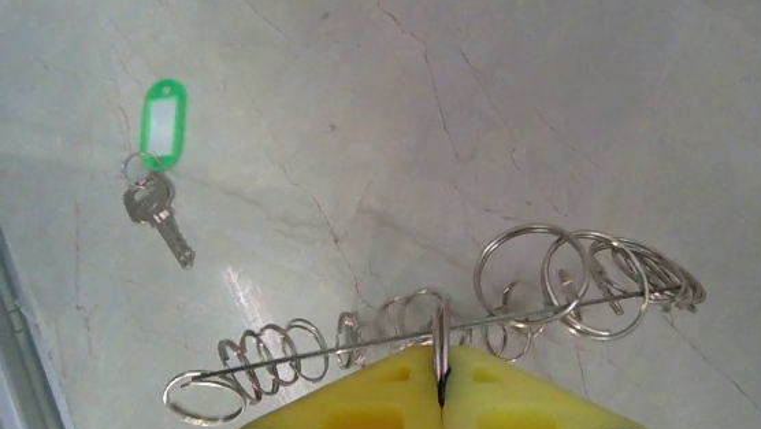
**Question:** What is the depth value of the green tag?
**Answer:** The green tag sits about 27.4 cm away.

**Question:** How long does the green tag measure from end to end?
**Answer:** I'd guess 4.7 cm.

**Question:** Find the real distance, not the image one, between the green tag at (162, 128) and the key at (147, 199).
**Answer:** Around 3.7 cm.

